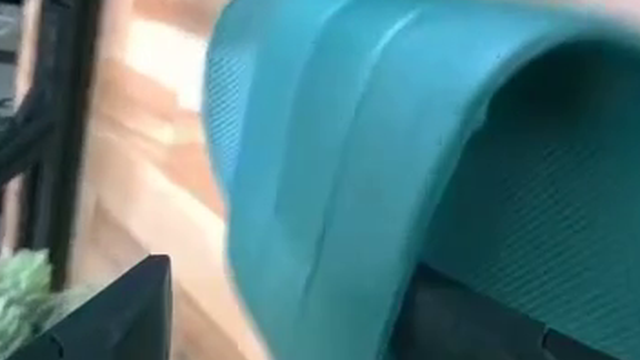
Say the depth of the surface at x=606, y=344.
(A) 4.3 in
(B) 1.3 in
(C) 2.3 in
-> A
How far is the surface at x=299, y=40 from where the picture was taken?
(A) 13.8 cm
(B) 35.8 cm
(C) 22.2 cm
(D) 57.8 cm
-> A
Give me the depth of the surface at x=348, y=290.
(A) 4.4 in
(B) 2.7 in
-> A
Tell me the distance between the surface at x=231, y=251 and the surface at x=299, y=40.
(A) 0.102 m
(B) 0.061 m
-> B
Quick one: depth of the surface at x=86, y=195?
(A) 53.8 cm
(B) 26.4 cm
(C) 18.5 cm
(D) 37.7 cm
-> D
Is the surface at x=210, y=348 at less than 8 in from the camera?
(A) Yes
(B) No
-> B
